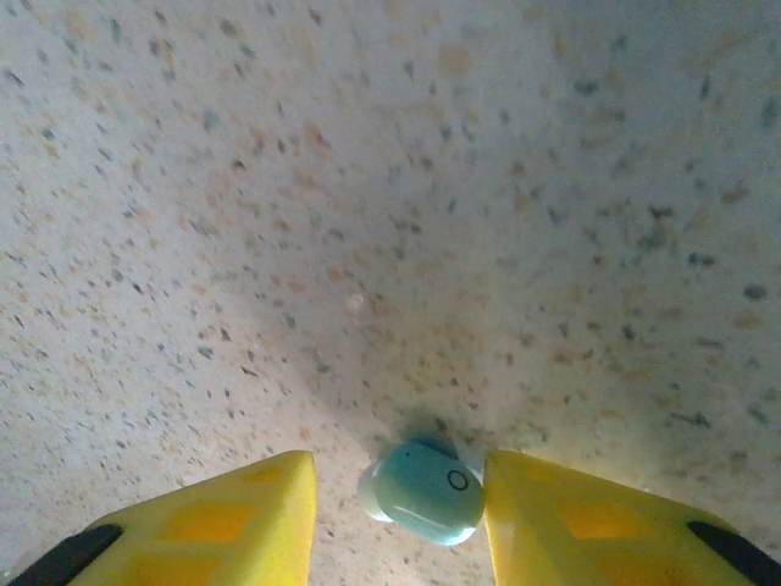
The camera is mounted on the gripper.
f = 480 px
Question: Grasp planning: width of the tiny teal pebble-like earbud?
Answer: Close to 2.3 cm.

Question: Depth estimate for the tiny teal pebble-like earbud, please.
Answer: 8.8 cm or so.

